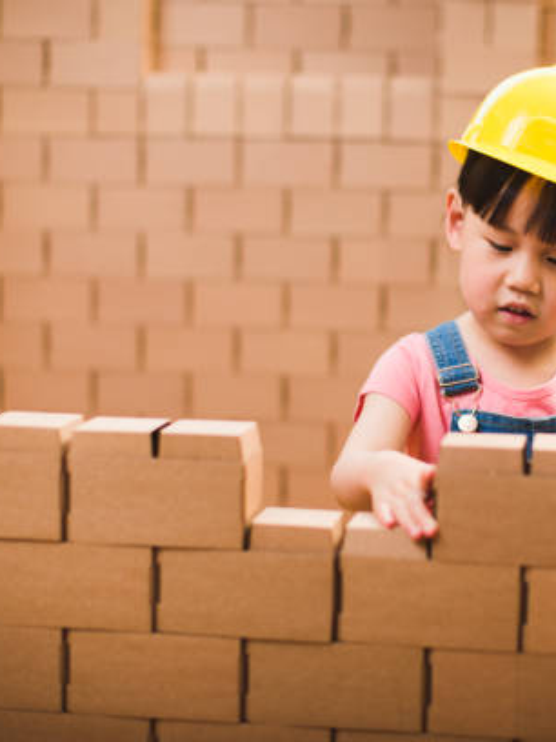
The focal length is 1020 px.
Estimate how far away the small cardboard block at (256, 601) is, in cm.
131.6
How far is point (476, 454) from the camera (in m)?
1.255
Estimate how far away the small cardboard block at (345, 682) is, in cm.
131.4
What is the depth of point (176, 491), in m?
1.314
